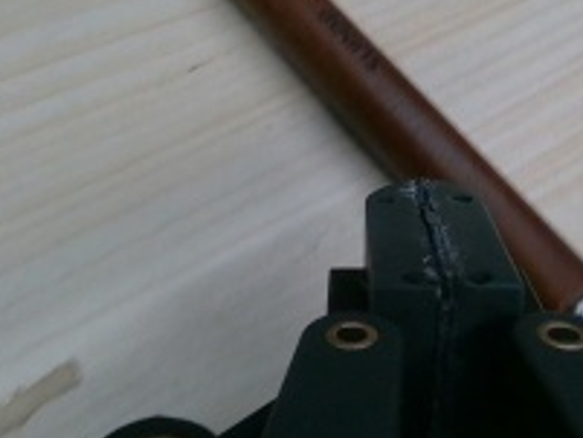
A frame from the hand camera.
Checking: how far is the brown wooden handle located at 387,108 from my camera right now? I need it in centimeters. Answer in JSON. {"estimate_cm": 14.5}
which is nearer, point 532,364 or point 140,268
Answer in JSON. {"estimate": "point 532,364"}
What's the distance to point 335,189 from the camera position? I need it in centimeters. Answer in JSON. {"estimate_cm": 15.2}
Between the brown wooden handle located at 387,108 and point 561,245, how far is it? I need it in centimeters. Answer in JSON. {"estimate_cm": 5.0}
